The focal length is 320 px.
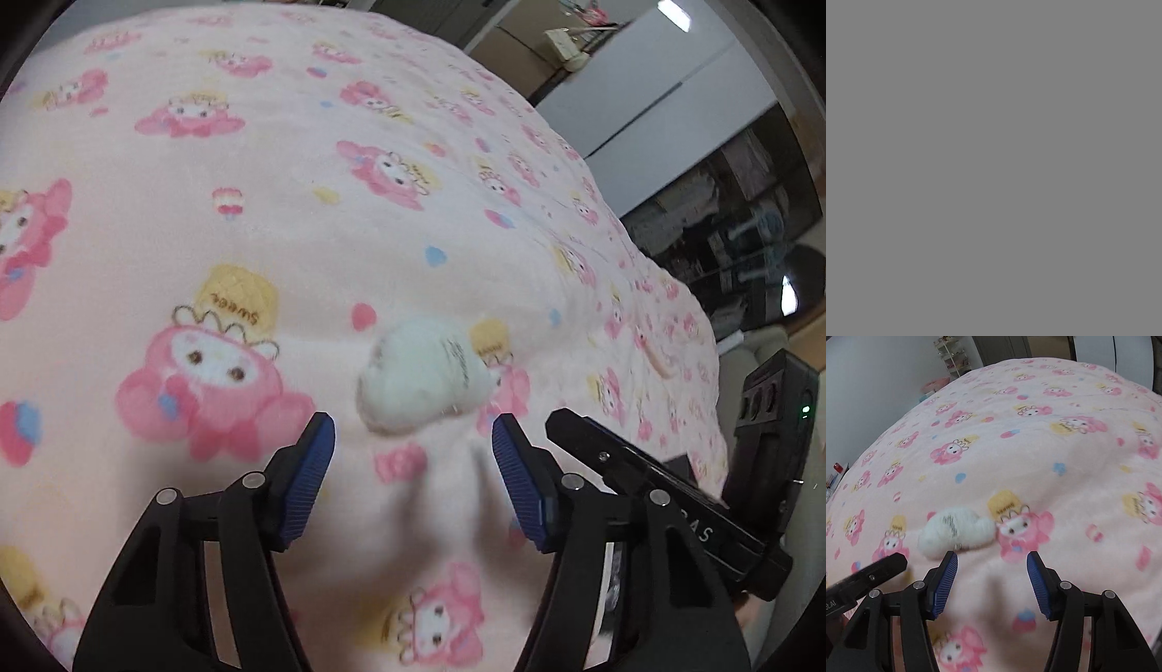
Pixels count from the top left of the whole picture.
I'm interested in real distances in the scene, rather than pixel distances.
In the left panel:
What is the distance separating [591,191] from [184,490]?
969mm

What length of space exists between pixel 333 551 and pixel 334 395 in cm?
7.7

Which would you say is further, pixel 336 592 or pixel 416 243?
pixel 416 243

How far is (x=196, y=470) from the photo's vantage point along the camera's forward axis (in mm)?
97

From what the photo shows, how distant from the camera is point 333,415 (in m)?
0.144

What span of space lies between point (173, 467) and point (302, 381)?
0.072 metres

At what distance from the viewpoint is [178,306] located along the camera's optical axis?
0.114 m

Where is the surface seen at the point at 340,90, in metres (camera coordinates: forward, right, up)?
(0.275, -0.082, 0.284)

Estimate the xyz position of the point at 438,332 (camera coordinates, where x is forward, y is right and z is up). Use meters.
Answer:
(0.174, 0.015, 0.003)

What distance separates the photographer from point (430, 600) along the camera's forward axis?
136mm

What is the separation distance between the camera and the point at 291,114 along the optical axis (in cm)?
20.4

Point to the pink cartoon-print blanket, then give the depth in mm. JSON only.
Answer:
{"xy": [258, 155], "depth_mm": 168}

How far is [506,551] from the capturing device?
180 millimetres

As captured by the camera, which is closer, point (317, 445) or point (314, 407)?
point (317, 445)

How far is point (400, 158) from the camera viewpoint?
0.836 ft

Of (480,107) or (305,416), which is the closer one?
(305,416)

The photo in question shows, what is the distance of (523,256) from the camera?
27.1 centimetres

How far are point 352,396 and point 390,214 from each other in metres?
0.128
